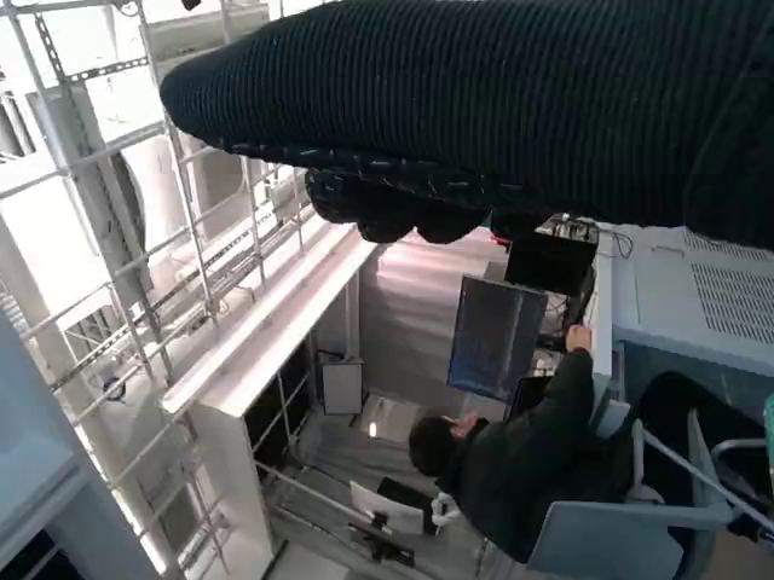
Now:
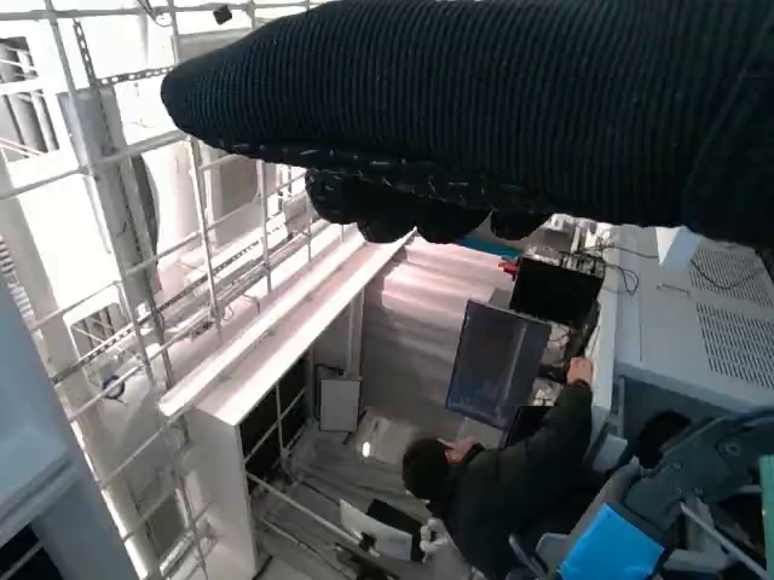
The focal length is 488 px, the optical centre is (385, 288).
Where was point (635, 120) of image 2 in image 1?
on the gripper
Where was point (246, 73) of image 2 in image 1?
on the gripper
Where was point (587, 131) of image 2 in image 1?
on the gripper
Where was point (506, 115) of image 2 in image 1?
on the gripper
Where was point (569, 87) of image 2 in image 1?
on the gripper
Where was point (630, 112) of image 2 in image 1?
on the gripper
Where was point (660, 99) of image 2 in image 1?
on the gripper
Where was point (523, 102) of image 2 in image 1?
on the gripper
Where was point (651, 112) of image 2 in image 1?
on the gripper
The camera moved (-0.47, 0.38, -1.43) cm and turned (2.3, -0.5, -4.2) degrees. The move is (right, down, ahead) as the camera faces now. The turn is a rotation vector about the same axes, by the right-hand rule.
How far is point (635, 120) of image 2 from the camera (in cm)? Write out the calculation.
Match in image 1: it moves with the camera, so can't triangulate
Estimated depth ≈ 5.6 cm
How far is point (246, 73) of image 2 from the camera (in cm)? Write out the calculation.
Match in image 1: it moves with the camera, so can't triangulate
Estimated depth ≈ 7.3 cm
